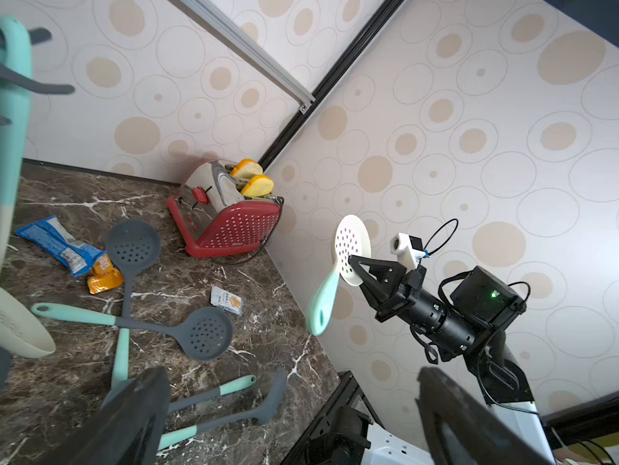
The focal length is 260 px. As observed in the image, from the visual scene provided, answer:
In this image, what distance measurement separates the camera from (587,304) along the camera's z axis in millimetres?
598

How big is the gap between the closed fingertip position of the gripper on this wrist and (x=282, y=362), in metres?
0.62

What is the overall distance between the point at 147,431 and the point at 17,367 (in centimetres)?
42.1

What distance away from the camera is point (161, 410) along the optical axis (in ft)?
0.29

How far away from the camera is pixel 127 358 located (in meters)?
0.41

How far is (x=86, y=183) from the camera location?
0.55 meters

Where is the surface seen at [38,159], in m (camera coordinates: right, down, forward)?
(-0.588, -0.148, 0.522)

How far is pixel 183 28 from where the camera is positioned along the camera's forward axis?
515 mm

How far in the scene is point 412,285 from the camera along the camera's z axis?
39.2 centimetres

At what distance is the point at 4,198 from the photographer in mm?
152

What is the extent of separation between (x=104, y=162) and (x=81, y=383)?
0.49 meters

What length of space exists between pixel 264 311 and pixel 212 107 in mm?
548

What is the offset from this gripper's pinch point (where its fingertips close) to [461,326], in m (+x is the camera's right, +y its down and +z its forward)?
(0.228, 0.079, 0.303)

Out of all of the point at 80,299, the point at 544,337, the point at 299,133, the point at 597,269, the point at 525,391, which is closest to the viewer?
the point at 525,391

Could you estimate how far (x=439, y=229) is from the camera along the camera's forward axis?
0.72 m

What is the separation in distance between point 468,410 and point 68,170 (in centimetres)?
75.7

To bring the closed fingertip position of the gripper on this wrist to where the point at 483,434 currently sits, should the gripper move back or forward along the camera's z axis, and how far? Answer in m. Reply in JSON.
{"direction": "back", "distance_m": 0.028}

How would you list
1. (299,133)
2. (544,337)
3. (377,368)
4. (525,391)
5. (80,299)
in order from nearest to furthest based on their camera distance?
(525,391) → (80,299) → (544,337) → (377,368) → (299,133)

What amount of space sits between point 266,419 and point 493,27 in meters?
0.99

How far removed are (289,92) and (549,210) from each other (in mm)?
728

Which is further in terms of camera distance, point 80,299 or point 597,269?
point 597,269

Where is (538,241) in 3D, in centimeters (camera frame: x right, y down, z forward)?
(52.1, 1.8, 63.2)

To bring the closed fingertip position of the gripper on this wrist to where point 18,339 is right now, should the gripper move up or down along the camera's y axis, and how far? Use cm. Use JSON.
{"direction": "down", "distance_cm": 4.0}

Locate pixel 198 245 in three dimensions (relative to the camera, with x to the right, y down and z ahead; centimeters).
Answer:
(-27.8, 2.9, 63.1)

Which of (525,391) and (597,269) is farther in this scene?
(597,269)

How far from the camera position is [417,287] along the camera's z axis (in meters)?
0.39

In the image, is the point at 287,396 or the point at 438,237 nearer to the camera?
the point at 287,396
